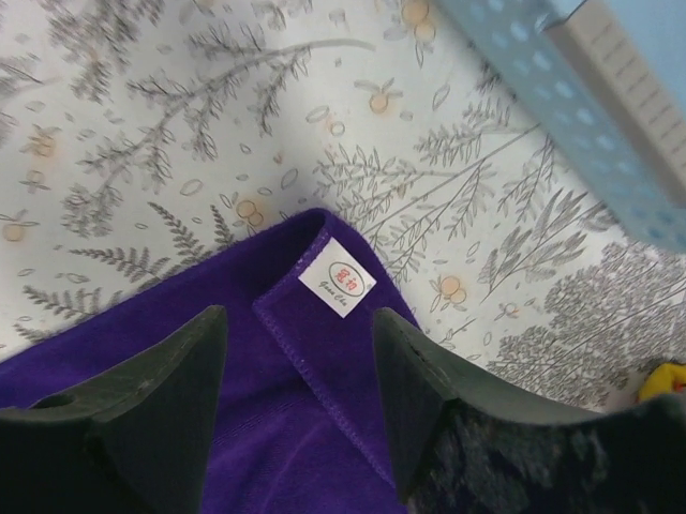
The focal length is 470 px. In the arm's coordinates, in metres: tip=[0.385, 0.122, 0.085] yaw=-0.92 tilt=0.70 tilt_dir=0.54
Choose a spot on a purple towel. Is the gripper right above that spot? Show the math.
Purple towel: pixel (298, 460)
Where the gripper would land: (286, 272)
Error right in the picture ~ 0.006 m
Error up in the picture ~ -0.104 m
Picture right, in the arm's axes = (cos(yaw), sin(yaw)) = (cos(-0.92), sin(-0.92)) = (0.606, -0.796)
Picture up, in the arm's axes = (-sin(yaw), cos(yaw)) = (0.796, 0.606)
Move = error right * picture right + error up * picture up = 0.006 * (0.606, -0.796) + (-0.104) * (0.796, 0.606) = (-0.079, -0.068) m
Goal = tip + move = (0.385, 0.122) + (-0.079, -0.068) = (0.306, 0.054) m
Distance to move = sqrt((-0.079)**2 + (-0.068)**2) = 0.104 m
Lined up (within 0.02 m)? 0.104 >= 0.02, so no
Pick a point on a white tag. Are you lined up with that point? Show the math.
White tag: pixel (336, 277)
Where the gripper would land: (286, 272)
Error right in the picture ~ 0.023 m
Error up in the picture ~ -0.003 m
Picture right, in the arm's axes = (cos(yaw), sin(yaw)) = (cos(-0.92), sin(-0.92)) = (0.606, -0.796)
Picture up, in the arm's axes = (-sin(yaw), cos(yaw)) = (0.796, 0.606)
Move = error right * picture right + error up * picture up = 0.023 * (0.606, -0.796) + (-0.003) * (0.796, 0.606) = (0.012, -0.020) m
Goal = tip + move = (0.385, 0.122) + (0.012, -0.020) = (0.397, 0.102) m
Distance to move = sqrt(0.012**2 + (-0.020)**2) = 0.023 m
Lined up (within 0.02 m)? 0.023 >= 0.02, so no
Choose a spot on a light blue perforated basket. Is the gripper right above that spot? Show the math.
Light blue perforated basket: pixel (566, 48)
Where the gripper would land: (286, 272)
Error right in the picture ~ 0.081 m
Error up in the picture ~ 0.084 m
Picture right, in the arm's axes = (cos(yaw), sin(yaw)) = (cos(-0.92), sin(-0.92)) = (0.606, -0.796)
Picture up, in the arm's axes = (-sin(yaw), cos(yaw)) = (0.796, 0.606)
Move = error right * picture right + error up * picture up = 0.081 * (0.606, -0.796) + 0.084 * (0.796, 0.606) = (0.116, -0.014) m
Goal = tip + move = (0.385, 0.122) + (0.116, -0.014) = (0.501, 0.108) m
Distance to move = sqrt(0.116**2 + (-0.014)**2) = 0.117 m
Lined up (within 0.02 m)? 0.117 >= 0.02, so no
